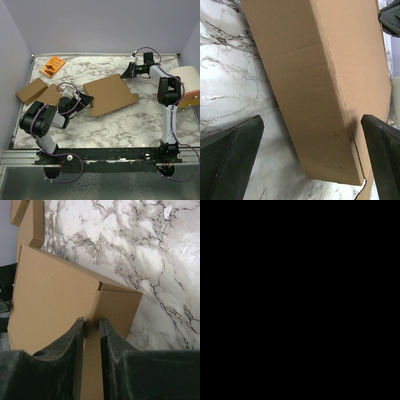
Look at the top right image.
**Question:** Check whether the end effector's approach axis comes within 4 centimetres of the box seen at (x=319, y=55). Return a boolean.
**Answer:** False

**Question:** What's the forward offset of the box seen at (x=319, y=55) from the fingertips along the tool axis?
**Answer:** About 1.5 centimetres, forward only.

